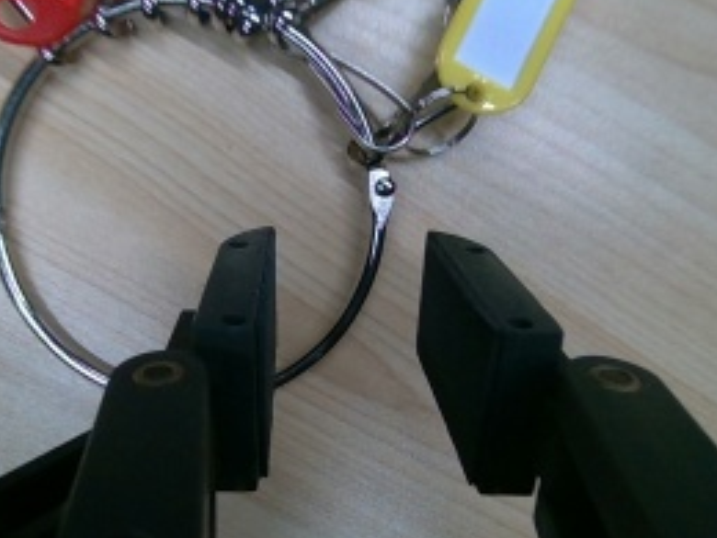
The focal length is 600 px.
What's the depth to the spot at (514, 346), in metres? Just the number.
0.076
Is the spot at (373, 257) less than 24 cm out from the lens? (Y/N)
Y
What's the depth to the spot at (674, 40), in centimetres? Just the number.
15.2
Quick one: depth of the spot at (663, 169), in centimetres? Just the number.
15.5
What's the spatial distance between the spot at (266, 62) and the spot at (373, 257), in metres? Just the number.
0.050
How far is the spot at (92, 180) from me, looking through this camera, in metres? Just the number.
0.126
